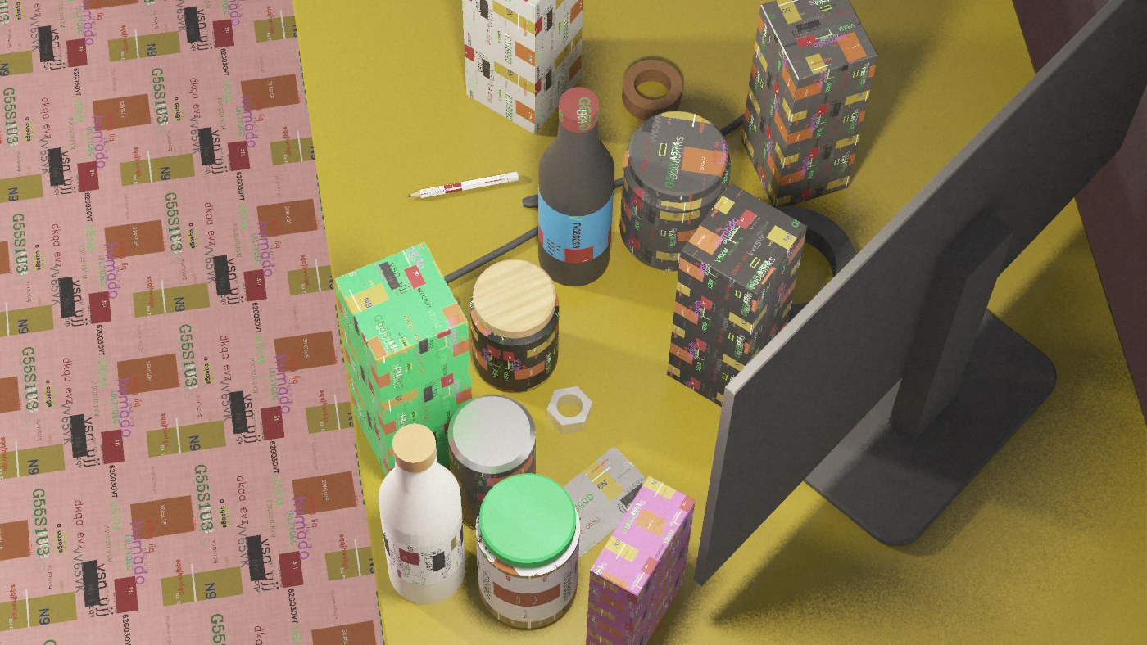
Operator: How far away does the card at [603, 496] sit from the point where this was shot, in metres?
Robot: 1.88 m.
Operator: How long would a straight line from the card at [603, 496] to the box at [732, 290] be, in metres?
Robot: 0.23 m.
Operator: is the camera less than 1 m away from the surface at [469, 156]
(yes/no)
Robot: No.
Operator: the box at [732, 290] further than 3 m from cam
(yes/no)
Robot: No.
